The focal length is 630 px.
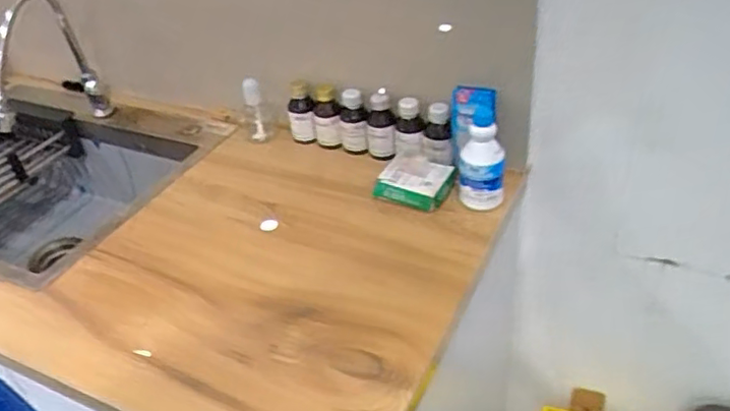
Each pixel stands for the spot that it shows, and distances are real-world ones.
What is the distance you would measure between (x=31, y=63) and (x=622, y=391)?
1.320 m

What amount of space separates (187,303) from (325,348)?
19.6 cm

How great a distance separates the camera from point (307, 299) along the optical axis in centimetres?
75.5

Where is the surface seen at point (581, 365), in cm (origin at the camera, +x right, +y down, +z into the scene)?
(38.6, 28.6, 112.1)

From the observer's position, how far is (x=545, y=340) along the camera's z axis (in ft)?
3.594

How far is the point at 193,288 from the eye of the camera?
0.789m

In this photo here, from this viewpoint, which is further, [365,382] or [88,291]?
[88,291]

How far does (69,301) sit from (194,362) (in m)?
0.209

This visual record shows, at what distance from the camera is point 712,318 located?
97.0 cm

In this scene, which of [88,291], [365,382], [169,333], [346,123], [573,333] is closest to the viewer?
[365,382]

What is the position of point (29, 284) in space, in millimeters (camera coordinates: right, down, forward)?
(-432, 102, 808)

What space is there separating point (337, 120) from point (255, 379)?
0.449m

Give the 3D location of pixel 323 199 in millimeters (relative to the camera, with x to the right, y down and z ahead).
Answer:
(-60, -8, 914)

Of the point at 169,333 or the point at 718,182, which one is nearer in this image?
the point at 169,333

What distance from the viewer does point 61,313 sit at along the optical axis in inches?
29.98

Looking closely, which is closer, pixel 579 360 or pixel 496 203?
pixel 496 203

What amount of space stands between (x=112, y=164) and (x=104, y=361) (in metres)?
0.590

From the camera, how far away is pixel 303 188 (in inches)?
37.02

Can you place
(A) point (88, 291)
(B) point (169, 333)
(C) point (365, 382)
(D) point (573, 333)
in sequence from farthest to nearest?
(D) point (573, 333), (A) point (88, 291), (B) point (169, 333), (C) point (365, 382)

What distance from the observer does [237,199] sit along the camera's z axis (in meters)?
0.924

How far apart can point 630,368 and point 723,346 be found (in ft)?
0.511

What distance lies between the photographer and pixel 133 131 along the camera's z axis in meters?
1.119

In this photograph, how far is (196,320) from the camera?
2.446ft
